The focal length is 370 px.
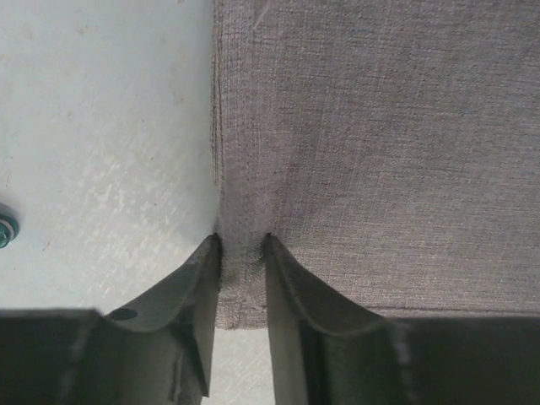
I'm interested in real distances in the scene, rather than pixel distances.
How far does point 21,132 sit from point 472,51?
0.161m

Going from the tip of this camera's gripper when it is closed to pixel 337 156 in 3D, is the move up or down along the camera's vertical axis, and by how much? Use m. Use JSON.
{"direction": "up", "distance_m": 0.034}

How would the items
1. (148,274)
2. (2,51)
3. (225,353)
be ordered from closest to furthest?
1. (2,51)
2. (148,274)
3. (225,353)

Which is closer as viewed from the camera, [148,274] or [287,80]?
[287,80]

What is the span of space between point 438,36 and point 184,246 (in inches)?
4.78

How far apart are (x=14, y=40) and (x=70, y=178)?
50 millimetres

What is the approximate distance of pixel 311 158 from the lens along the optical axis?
13.8cm

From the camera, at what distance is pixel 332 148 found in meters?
0.138

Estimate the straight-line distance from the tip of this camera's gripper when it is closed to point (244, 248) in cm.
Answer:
0.2

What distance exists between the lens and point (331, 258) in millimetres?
158

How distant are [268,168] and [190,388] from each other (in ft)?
0.272

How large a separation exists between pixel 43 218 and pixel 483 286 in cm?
19.3

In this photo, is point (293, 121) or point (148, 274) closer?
point (293, 121)

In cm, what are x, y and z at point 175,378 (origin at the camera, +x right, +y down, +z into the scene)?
(-1.6, 2.9, 5.9)

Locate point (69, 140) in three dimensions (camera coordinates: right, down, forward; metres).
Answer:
(-0.074, -0.023, 0.129)

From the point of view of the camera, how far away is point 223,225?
0.470ft

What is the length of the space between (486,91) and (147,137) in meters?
0.123

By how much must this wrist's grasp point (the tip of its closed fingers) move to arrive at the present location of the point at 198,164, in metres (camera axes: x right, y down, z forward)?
(-0.015, -0.031, -0.011)

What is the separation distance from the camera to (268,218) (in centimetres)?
14.6

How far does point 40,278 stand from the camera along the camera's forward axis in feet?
0.497

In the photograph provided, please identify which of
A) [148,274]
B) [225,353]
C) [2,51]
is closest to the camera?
[2,51]

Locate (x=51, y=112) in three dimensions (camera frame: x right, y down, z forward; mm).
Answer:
(-78, -32, 124)

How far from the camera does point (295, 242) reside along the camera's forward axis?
15.3 centimetres

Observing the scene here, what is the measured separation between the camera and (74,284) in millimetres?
154

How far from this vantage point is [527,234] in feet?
0.528

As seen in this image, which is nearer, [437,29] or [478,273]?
[437,29]

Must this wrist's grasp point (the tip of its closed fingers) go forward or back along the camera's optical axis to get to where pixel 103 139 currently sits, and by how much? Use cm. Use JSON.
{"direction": "back", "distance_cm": 1.9}
